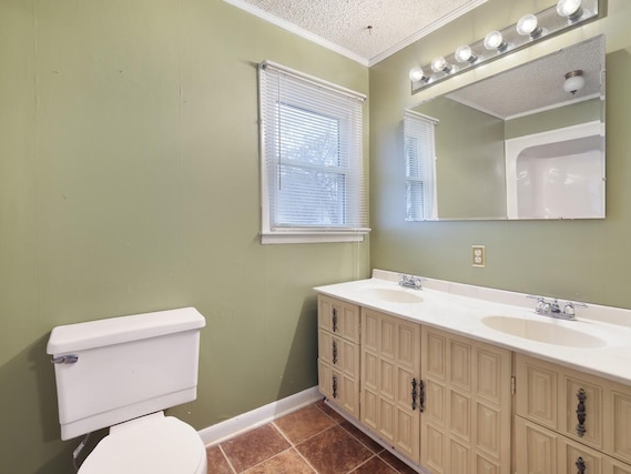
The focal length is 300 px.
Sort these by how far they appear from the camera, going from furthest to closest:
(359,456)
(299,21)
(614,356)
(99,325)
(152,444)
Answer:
(299,21) → (359,456) → (99,325) → (152,444) → (614,356)

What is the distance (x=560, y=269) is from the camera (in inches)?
54.8

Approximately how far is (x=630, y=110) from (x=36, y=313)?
102 inches

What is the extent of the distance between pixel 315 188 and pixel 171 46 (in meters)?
1.10

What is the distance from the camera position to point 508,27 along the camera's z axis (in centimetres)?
154

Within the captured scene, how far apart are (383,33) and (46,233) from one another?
2.17 meters

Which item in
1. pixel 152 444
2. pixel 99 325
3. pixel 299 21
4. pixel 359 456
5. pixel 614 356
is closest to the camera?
pixel 614 356

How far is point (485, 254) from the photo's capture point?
1674 mm

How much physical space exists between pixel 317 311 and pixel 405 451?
3.02 feet

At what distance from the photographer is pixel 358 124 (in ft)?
7.47

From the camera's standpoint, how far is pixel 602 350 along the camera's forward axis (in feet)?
3.29

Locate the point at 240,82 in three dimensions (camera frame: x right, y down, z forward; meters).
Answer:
(-0.43, -0.90, 1.78)

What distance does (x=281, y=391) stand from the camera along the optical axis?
1994 millimetres

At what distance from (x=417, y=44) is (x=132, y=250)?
2.12m

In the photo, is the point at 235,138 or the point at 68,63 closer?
the point at 68,63

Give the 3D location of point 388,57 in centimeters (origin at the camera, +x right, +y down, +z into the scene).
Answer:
(54, -131, 220)

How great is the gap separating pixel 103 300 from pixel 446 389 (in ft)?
5.20

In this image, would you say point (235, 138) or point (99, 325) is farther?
point (235, 138)

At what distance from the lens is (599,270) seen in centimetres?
128

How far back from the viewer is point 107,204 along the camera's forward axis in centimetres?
144

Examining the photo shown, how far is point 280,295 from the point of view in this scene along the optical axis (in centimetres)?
196

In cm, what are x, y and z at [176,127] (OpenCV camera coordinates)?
(-71, -57, 160)

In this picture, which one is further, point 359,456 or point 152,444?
point 359,456
